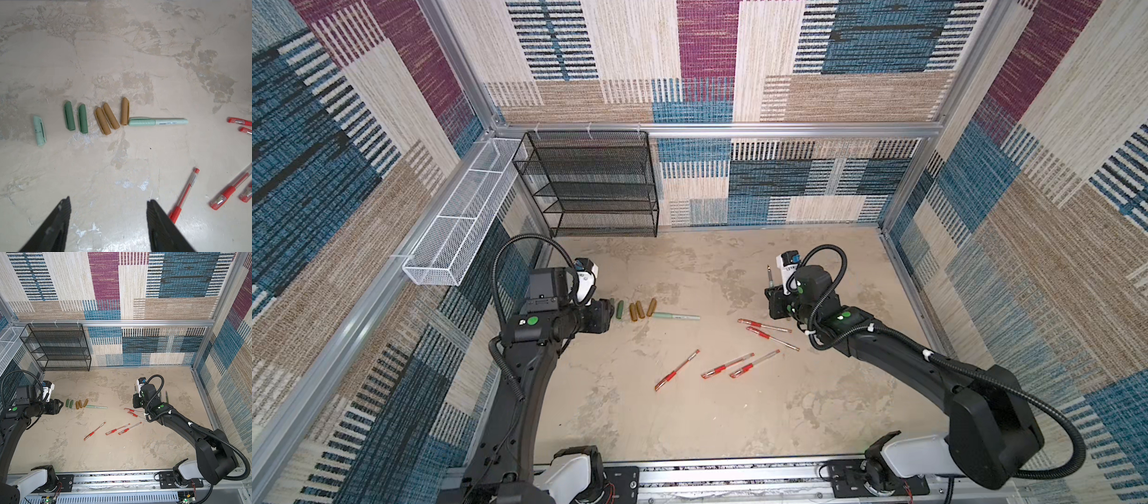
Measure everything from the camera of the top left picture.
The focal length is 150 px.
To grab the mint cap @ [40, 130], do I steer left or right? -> I'd say left.
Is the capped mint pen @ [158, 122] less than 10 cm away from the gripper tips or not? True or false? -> False.
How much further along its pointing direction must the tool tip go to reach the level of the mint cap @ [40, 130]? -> I'd say 7.4 in.
